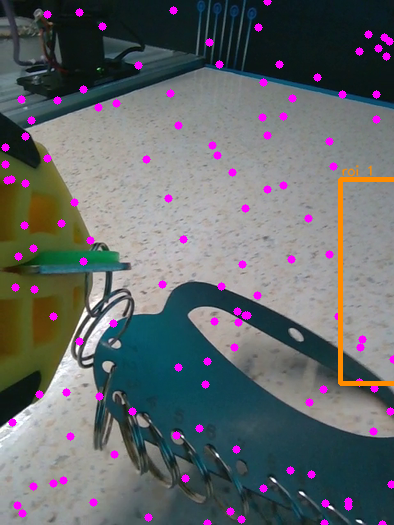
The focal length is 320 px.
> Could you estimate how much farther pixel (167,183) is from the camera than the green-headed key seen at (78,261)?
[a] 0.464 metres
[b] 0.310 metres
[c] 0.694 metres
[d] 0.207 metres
d
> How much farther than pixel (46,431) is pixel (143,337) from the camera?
0.028 metres
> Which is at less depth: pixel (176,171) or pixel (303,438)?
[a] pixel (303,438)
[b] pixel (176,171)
a
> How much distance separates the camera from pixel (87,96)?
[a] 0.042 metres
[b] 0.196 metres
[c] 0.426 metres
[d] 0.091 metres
c
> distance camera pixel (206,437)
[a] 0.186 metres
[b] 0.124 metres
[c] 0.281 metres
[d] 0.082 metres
b
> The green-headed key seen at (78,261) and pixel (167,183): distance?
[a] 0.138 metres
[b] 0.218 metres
b
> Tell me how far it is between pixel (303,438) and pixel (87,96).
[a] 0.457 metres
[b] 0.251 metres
a
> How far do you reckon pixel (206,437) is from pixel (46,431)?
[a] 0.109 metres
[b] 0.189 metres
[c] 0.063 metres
c
